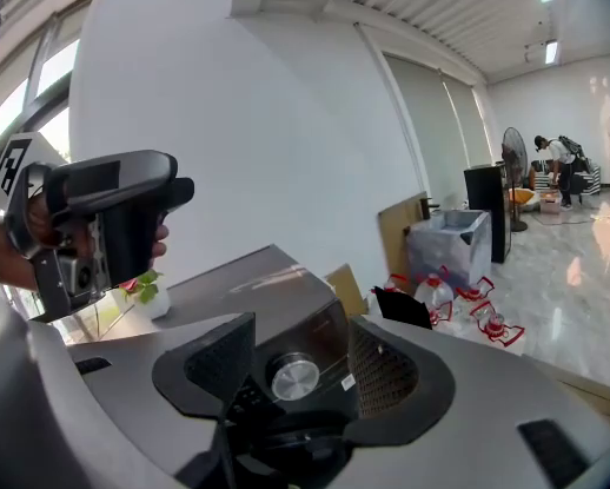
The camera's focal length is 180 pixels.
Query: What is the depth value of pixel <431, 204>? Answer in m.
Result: 1.319
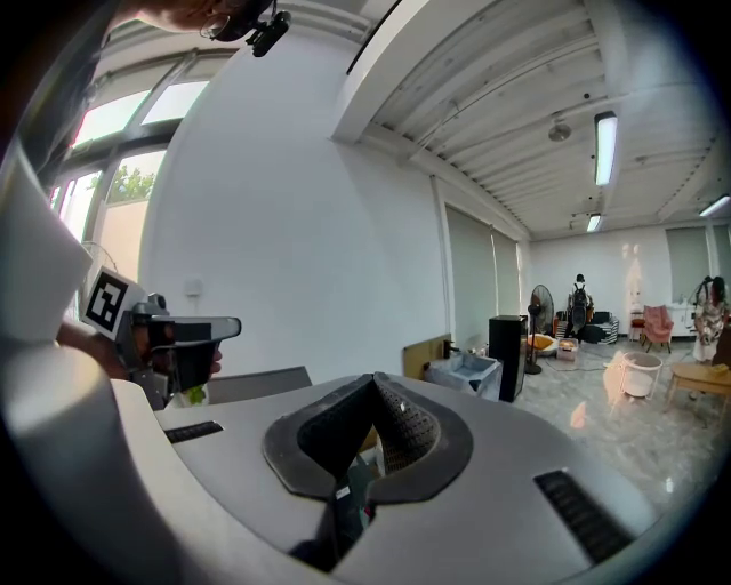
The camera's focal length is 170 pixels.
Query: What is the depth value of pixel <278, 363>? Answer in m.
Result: 0.884
